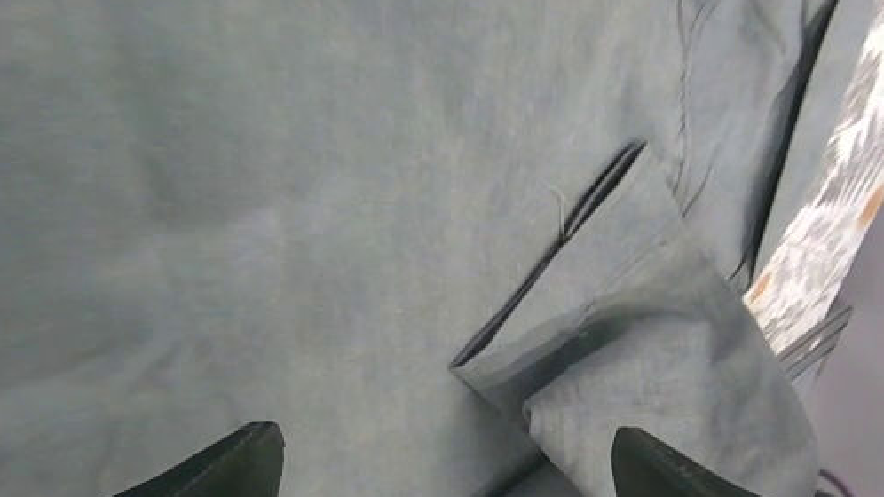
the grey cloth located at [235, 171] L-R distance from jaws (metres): left: 0.049
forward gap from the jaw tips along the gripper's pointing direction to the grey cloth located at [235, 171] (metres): 0.055
